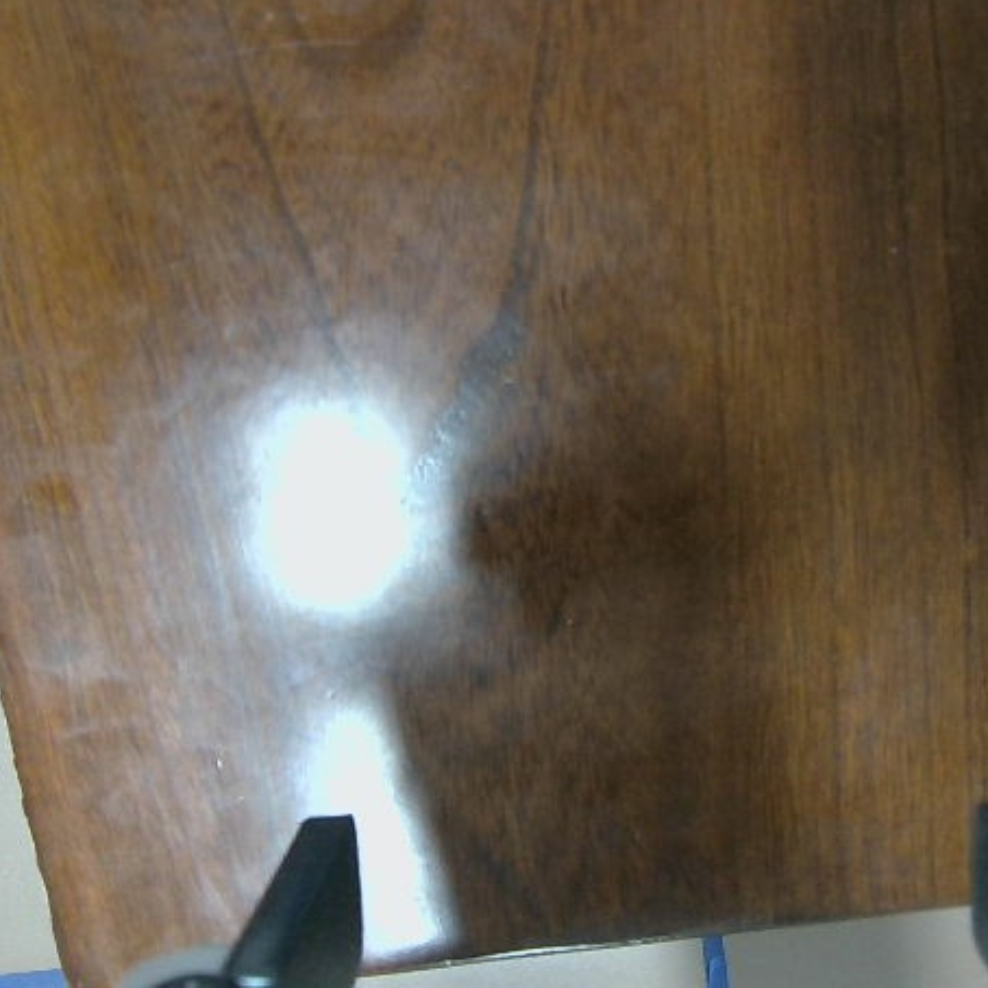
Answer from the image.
1. How far are the fingers' ends from the glossy dark brown box at (597,379)? Round it. Answer in a sentence.
The straight-line distance between the gripper tips and the glossy dark brown box at (597,379) is 9 centimeters.
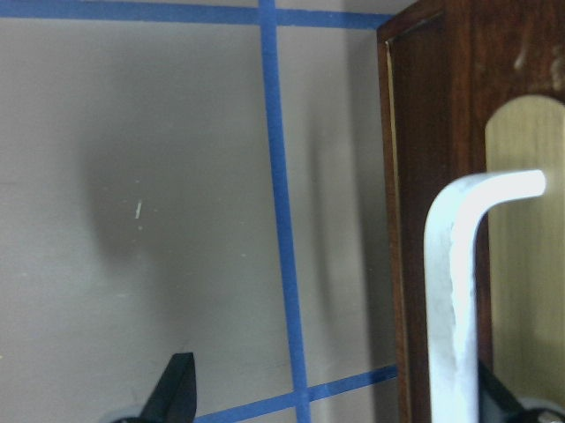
2. How far are the fingers' ends from the metal handle at (450,291)? Round it. Answer in a sentence.
The straight-line distance between the gripper tips and the metal handle at (450,291) is 6 centimeters.
